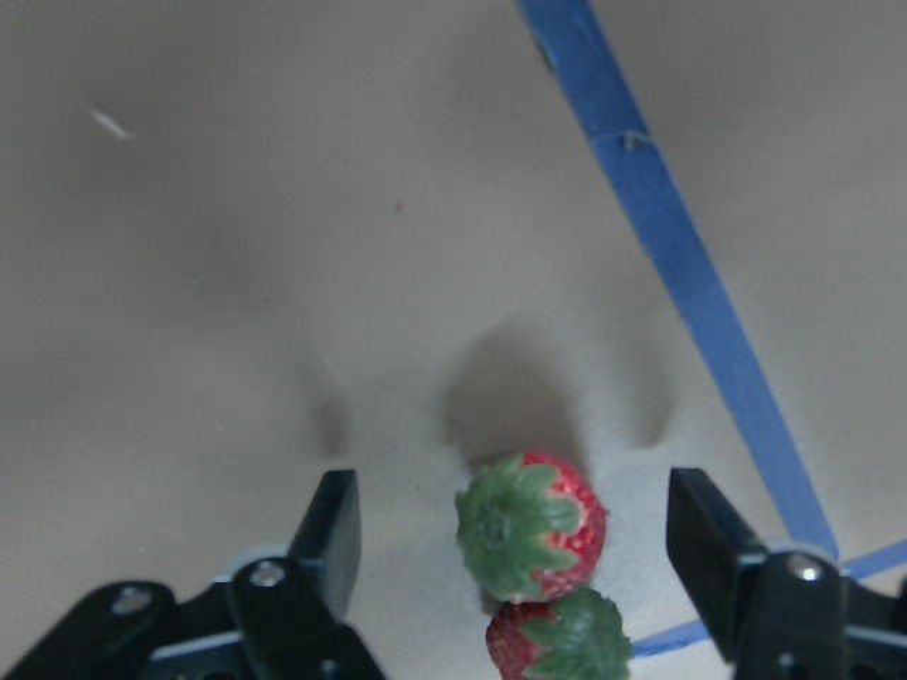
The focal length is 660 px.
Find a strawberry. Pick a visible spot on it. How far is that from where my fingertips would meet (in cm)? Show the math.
Where the fingertips would meet: pixel (512, 498), depth ≈ 15.9 cm
Strawberry: pixel (533, 520), depth ≈ 13.1 cm
Forward = object depth - fingertip depth = 13.1 - 15.9 = -2.8 cm
Right of the fingertips ≈ 0.2 cm
Down from the fingertips ≈ -0.2 cm
Distance = √(forward² + right² + down²) = √((-2.8)² + 0.2² + (-0.2)²) = 2.8 cm
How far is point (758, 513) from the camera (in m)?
0.164
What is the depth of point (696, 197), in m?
0.121
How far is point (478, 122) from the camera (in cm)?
11.3
